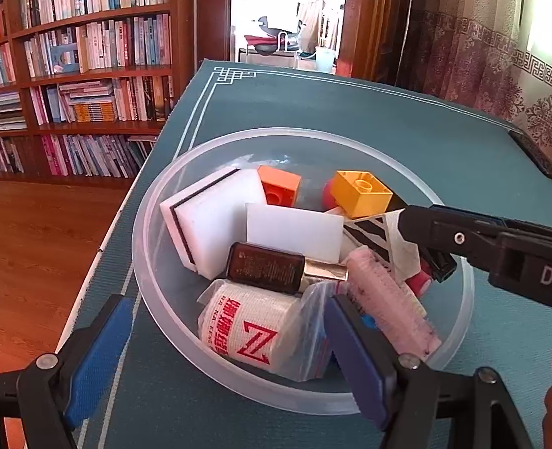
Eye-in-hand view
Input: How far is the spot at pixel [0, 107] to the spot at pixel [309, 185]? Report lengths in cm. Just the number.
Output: 165.5
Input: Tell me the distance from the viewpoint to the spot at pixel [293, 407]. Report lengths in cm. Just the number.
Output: 10.7
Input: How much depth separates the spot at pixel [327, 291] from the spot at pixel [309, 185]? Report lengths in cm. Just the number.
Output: 12.4
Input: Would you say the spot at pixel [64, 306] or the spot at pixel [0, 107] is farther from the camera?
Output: spot at pixel [0, 107]
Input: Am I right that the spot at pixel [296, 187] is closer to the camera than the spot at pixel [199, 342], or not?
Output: No
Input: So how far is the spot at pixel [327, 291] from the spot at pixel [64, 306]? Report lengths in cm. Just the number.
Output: 105.0
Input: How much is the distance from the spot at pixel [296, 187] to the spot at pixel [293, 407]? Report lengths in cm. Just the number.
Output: 14.3
